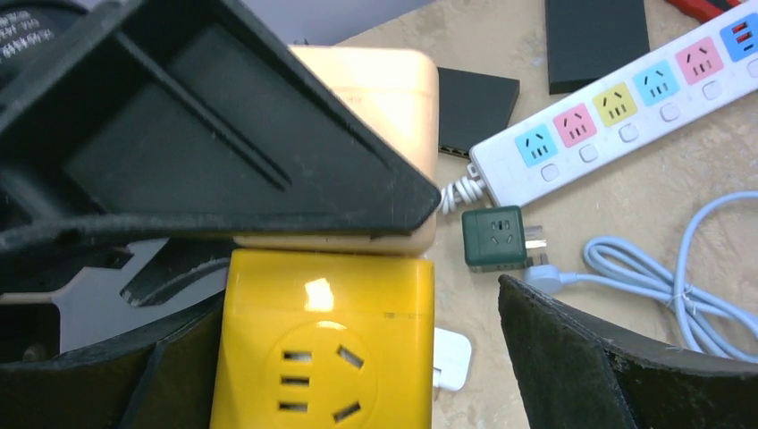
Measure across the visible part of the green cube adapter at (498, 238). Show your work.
Physical size ≈ 7.8 cm
Edges: (464, 243), (540, 234)
Size in the image = √((540 − 464)² + (243 − 234)²) = 77 px
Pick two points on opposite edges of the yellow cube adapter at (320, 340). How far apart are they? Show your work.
Physical size ≈ 5.6 cm
Edges: (221, 338), (433, 344)
Size in the image = √((433 − 221)² + (344 − 338)²) = 212 px
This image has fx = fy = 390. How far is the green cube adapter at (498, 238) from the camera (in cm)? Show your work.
Depth = focal length × physical size ÷ size in the image = 390 × 7.8 ÷ 77 = 39.5 cm
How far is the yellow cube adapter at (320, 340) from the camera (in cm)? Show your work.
Depth = focal length × physical size ÷ size in the image = 390 × 5.6 ÷ 212 = 10.3 cm
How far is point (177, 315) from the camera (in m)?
0.099
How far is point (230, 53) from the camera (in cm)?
9.5
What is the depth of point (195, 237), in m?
0.091
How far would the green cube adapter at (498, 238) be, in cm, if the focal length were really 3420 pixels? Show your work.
Depth = focal length × physical size ÷ size in the image = 3420 × 7.8 ÷ 77 = 346.4 cm
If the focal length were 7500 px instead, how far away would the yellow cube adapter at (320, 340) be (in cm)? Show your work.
Depth = focal length × physical size ÷ size in the image = 7500 × 5.6 ÷ 212 = 198.1 cm
